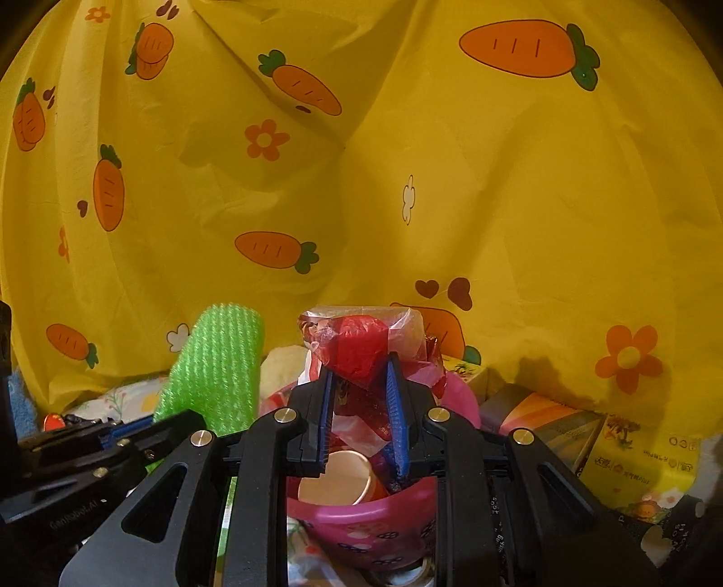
### From where the camera stands, is the spot at column 247, row 344 or the spot at column 537, row 433 closer?
The spot at column 247, row 344

### Work out which of the spot at column 314, row 66 and the spot at column 143, row 446 is closer to the camera.
The spot at column 143, row 446

### Which is closer: the spot at column 321, row 298, the spot at column 493, row 461?
The spot at column 493, row 461

### What's the distance from my viewpoint to the spot at column 228, row 372?
~13.7 centimetres

